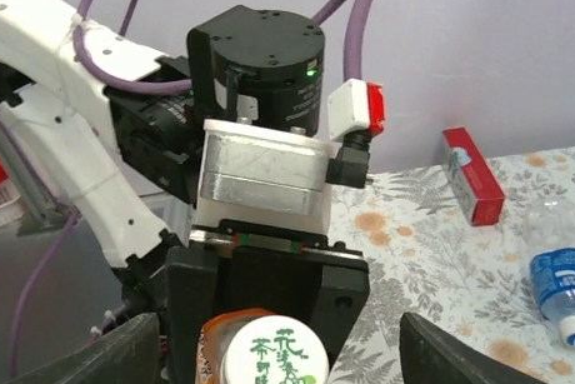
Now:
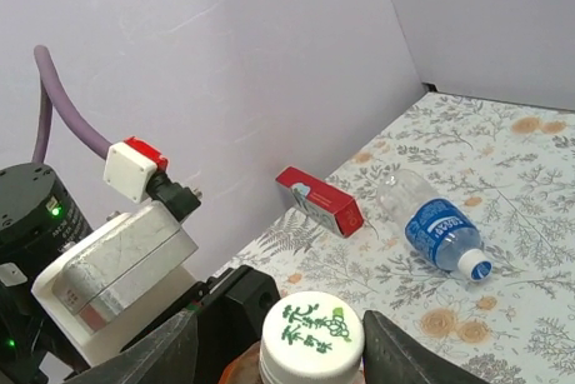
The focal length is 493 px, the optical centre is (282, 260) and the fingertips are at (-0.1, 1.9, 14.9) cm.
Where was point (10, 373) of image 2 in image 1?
[186, 185]
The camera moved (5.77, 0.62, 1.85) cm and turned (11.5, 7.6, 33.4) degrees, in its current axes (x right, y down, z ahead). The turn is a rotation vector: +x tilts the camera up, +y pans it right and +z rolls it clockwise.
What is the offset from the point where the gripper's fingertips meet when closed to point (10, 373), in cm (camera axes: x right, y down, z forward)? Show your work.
In image 1: (186, 185)
Lens distortion: small
With the camera's turn undone = (186, 185) rotated by (-11.5, -7.6, -33.4) degrees = (121, 365)
Shift in x = 121 − 10 = 111 px
Pixels from centre = 121 − 282 = -161 px
Depth = (focal length × move right − pixels from centre × move ahead) / shift = (493 × 5.77 − (-161) × 1.85) / 111 = (2844.61 − (-297.85)) / 111 = 3142.46 / 111 = 28.3 cm
Right of the camera ≈ -15.8 cm
Down from the camera ≈ 6.5 cm
Offset = (right, down, depth) − fingertips = (-15.8, 6.5, 28.3) − (-0.1, 1.9, 14.9) = (-15.7, 4.6, 13.4) cm
Between the fingers? no
